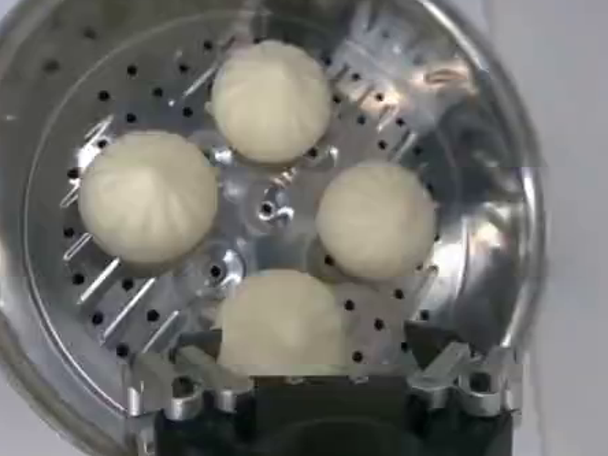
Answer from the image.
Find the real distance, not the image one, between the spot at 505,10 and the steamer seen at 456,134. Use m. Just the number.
0.350
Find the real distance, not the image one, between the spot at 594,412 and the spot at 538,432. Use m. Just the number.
0.060
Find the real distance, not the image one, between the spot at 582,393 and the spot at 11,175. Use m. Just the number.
0.516
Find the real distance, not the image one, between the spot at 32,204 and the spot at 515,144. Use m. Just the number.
0.272
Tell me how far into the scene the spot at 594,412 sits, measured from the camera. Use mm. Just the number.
443
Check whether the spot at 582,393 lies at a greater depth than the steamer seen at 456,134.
yes
